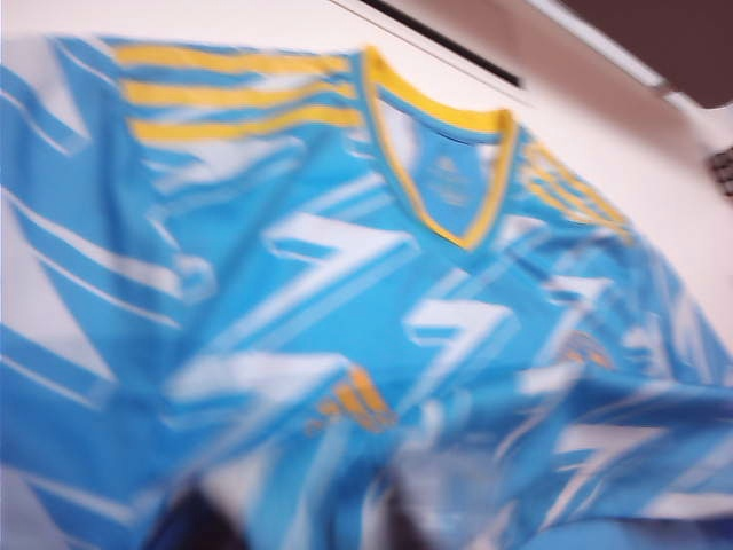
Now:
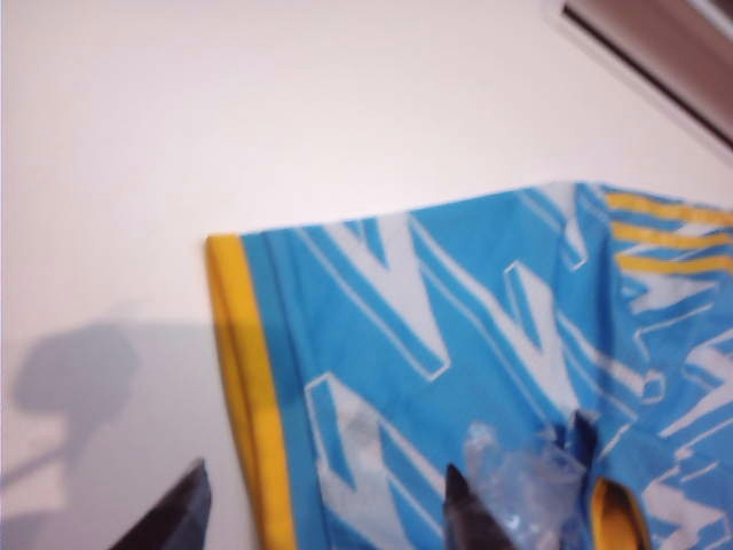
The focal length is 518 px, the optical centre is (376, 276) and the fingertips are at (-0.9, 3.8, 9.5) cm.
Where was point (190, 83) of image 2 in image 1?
out of view
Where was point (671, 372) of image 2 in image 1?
[223, 256]
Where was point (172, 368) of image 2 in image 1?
out of view
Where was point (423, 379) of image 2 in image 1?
out of view
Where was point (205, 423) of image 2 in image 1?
out of view
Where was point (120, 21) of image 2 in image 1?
out of view
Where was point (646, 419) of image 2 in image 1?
[194, 325]
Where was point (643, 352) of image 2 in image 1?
[165, 239]
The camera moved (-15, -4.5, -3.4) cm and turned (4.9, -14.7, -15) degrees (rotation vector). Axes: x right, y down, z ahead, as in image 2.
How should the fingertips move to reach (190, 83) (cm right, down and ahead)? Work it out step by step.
Same point in image 1: out of view, so can't triangulate
Depth by eye ≈ 20.6 cm
Right of the camera = (x - centre x) × depth / focal length = (190 - 376) × 20.6 / 518 = -7.4 cm
Down from the camera = (y - centre y) × depth / focal length = (83 - 276) × 20.6 / 518 = -7.7 cm
From the fingertips = (right, down, depth) - fingertips = (-7.4, -7.7, 20.6) - (-0.9, 3.8, 9.5) = (-6.5, -11.5, 11.1) cm
Would closing now pinch that exact spot? no
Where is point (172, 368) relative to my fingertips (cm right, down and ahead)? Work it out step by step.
Same point in image 1: out of view, so can't triangulate
Depth by eye ≈ 17.4 cm
Right of the camera = (x - centre x) × depth / focal length = (172 - 376) × 17.4 / 518 = -6.9 cm
Down from the camera = (y - centre y) × depth / focal length = (368 - 276) × 17.4 / 518 = 3.1 cm
From the fingertips = (right, down, depth) - fingertips = (-6.9, 3.1, 17.4) - (-0.9, 3.8, 9.5) = (-6.0, -0.7, 7.9) cm
Would closing now pinch that exact spot? no
